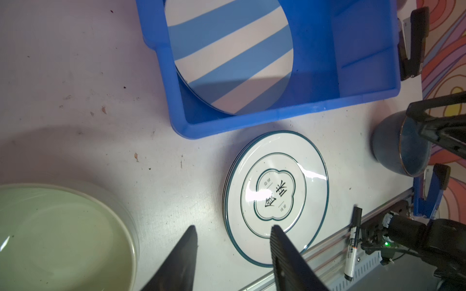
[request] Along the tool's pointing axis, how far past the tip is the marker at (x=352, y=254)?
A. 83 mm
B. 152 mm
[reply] B
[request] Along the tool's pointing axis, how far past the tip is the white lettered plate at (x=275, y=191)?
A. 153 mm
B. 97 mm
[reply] A
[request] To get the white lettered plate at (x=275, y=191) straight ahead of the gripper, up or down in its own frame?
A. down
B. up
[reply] A
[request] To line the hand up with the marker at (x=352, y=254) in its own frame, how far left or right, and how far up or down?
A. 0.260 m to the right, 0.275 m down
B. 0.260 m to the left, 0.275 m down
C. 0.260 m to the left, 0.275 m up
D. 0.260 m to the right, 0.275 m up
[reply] A
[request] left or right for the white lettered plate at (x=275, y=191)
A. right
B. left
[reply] A
